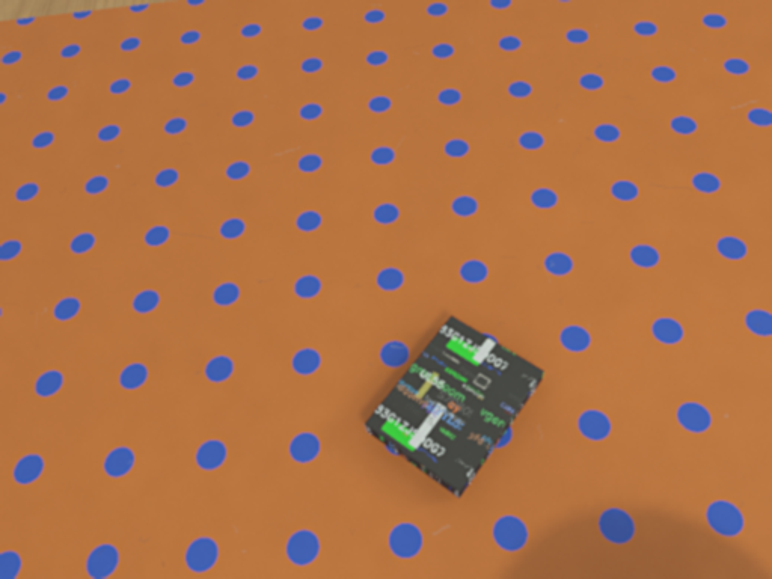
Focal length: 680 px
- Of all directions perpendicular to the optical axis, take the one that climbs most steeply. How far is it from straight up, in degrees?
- Approximately 58°.
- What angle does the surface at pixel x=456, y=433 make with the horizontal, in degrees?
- Approximately 0°.
